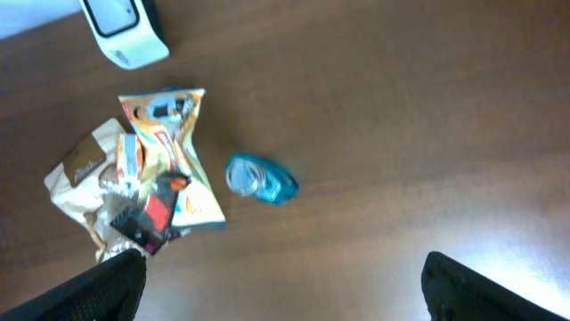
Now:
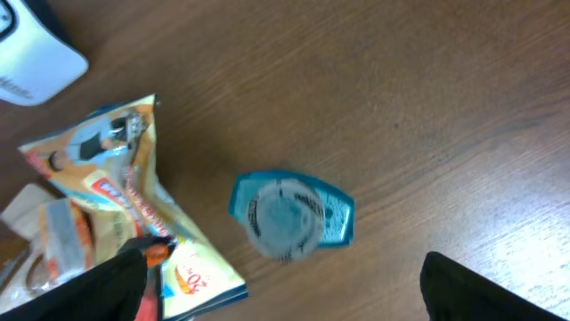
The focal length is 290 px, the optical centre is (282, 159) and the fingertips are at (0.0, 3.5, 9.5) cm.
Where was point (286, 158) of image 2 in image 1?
[274, 152]
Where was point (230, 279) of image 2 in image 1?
[217, 214]
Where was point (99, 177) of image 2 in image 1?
[160, 129]
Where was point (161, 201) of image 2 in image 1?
[190, 154]
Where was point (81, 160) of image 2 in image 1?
[153, 117]
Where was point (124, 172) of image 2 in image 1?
[175, 131]
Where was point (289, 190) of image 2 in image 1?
[247, 166]
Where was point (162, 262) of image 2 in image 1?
[180, 189]
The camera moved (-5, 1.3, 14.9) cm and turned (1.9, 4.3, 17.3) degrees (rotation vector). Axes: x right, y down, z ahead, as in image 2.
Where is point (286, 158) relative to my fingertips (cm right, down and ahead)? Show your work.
Same point in image 1: (274, 152)
Lens distortion: small
Corrected for the turn = (274, 152) rotated by (-1.9, -4.3, -17.3) degrees = (252, 167)
Shift in x = 252 - 286 = -34 px
Pixels from centre = 252 - 282 = -30 px
Depth = (focal length * move right - pixels from centre * move ahead) / shift = (290 * (-5) - (-30) * 14.9) / (-34) = (-1450 - (-447)) / (-34) = -1003 / (-34) = 29.5 cm
Right of the camera = (x - centre x) * depth / focal length = (286 - 282) * 29.5 / 290 = 0.4 cm
Down from the camera = (y - centre y) * depth / focal length = (158 - 159) * 29.5 / 290 = -0.1 cm
Offset = (right, down, depth) - fingertips = (0.4, -0.1, 29.5) - (0.0, 3.5, 9.5) = (0.4, -3.6, 20.0) cm
Would closing now pinch that exact spot? no
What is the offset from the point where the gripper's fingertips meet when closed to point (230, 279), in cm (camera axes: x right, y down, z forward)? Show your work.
Same point in image 1: (217, 214)
Lens distortion: small
Corrected for the turn = (217, 214) rotated by (-1.9, -4.3, -17.3) degrees = (215, 246)
Shift in y = 246 - 279 = -33 px
Pixels from centre = 246 - 159 = 87 px
Depth = (focal length * move down - pixels from centre * move ahead) / shift = (290 * 1.3 - 87 * 14.9) / (-33) = (377 - 1296.3) / (-33) = -919.3 / (-33) = 27.9 cm
Right of the camera = (x - centre x) * depth / focal length = (230 - 282) * 27.9 / 290 = -5.0 cm
Down from the camera = (y - centre y) * depth / focal length = (279 - 159) * 27.9 / 290 = 11.5 cm
Offset = (right, down, depth) - fingertips = (-5.0, 11.5, 27.9) - (0.0, 3.5, 9.5) = (-5.0, 8.0, 18.4) cm
Would closing now pinch that exact spot? no
